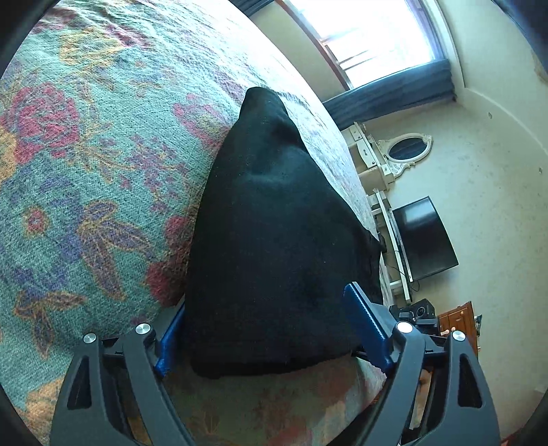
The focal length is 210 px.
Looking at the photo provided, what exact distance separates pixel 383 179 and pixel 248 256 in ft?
8.627

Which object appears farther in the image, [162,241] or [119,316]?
[162,241]

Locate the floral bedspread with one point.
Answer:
[85,171]

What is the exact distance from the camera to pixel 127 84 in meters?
0.097

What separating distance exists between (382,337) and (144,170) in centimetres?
14.2

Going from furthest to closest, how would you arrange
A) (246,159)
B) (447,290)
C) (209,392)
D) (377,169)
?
(377,169)
(447,290)
(246,159)
(209,392)

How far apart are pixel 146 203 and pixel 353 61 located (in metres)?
3.441

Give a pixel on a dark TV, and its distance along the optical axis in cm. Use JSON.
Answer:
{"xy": [425, 236], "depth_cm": 166.9}

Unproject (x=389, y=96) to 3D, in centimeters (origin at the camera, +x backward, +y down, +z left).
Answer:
(-233.4, -198.5, -174.9)

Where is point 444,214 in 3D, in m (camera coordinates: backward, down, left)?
(-1.764, -0.166, -1.917)

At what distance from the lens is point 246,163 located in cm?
13.9

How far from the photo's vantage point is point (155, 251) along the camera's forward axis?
0.089 meters

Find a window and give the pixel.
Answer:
(370,31)

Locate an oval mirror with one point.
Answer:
[409,147]

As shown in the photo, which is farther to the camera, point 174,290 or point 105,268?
point 174,290

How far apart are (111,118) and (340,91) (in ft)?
10.996

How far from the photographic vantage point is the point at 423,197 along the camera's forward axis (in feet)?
6.119

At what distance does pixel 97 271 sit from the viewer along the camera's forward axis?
61 millimetres

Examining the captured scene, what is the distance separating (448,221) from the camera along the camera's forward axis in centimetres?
170.3

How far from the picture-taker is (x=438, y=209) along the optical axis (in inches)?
72.16

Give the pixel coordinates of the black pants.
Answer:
[274,223]

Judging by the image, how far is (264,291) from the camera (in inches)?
4.19
